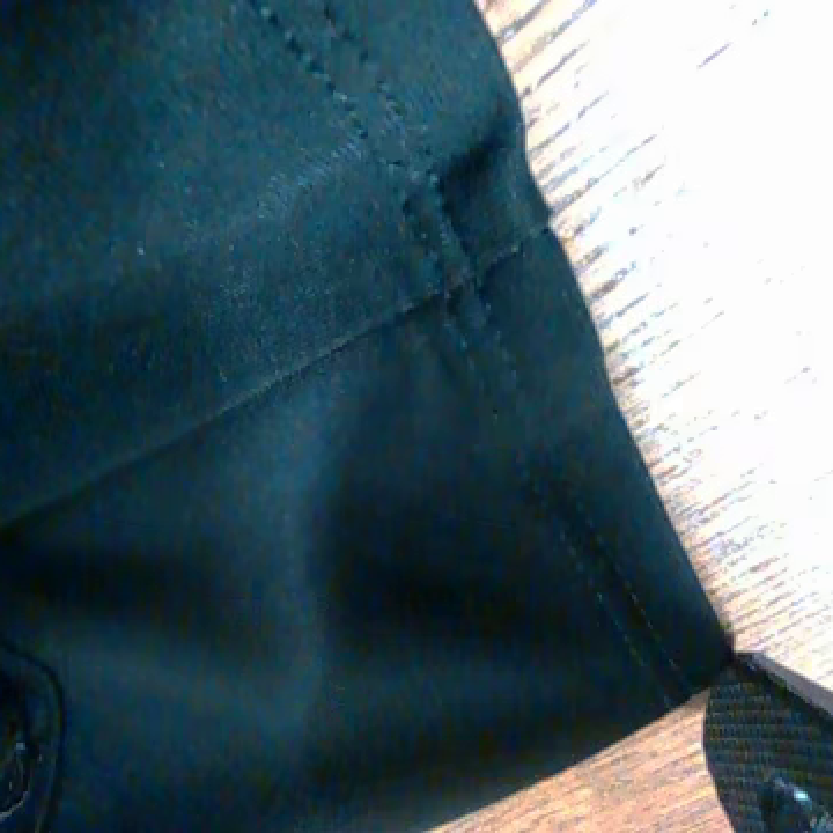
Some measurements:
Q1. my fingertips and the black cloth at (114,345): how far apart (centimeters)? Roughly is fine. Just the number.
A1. 5

